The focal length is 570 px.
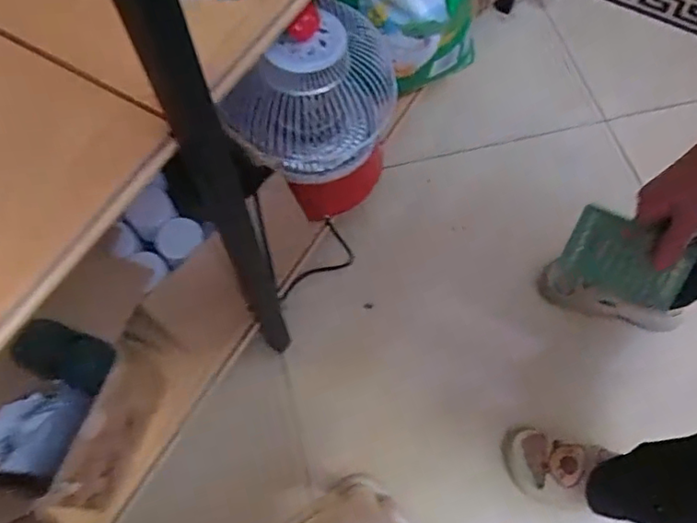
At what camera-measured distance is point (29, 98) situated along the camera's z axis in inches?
19.93

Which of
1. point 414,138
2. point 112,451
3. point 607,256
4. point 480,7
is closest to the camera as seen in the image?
point 607,256

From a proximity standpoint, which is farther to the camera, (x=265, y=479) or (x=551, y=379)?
(x=551, y=379)

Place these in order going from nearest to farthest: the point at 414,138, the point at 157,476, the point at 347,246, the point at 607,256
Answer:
the point at 607,256 → the point at 157,476 → the point at 347,246 → the point at 414,138

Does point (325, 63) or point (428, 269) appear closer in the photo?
point (325, 63)

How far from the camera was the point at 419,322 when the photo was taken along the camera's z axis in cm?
110.0

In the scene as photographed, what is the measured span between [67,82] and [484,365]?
33.74 inches

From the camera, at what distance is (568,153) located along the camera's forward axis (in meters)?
1.20

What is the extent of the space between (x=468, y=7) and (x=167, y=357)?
79.4 centimetres

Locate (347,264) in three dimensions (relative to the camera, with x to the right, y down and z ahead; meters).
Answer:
(-0.001, 0.006, 1.082)

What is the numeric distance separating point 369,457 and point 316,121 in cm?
57.2

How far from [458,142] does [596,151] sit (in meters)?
0.33

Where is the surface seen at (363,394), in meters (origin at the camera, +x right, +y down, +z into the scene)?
(0.027, 0.245, 1.043)

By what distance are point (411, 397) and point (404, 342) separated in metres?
0.10

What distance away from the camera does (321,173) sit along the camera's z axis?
92.7 centimetres

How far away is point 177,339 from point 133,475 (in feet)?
0.67

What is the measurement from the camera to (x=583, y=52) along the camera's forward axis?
140.6 centimetres

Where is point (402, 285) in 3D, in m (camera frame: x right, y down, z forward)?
(0.107, 0.048, 1.108)

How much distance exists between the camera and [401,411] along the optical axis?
1036 mm

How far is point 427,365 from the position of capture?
42.47 inches

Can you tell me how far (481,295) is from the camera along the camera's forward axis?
113.5 centimetres

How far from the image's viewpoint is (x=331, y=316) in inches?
41.86

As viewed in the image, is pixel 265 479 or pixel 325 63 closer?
pixel 325 63
